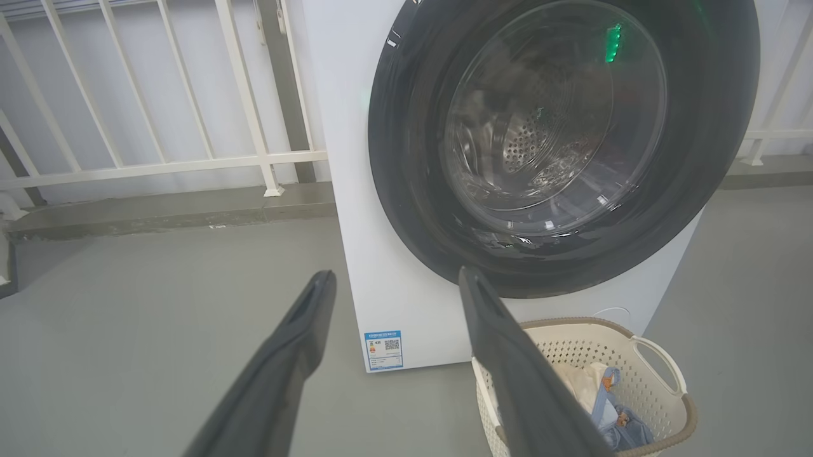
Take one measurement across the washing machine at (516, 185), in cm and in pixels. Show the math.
Actual span: about 51.6 cm
Edges: (333, 185), (717, 185)
Span in the image = 717 - 333 = 384 px
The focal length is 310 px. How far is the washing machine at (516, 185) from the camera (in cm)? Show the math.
Depth = focal length * actual span / span in the image = 310 * 51.6 / 384 = 41.7 cm
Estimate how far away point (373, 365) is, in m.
0.569
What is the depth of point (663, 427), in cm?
43.1
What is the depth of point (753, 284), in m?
0.779
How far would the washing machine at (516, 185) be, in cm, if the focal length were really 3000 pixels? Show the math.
Depth = focal length * actual span / span in the image = 3000 * 51.6 / 384 = 403.1 cm
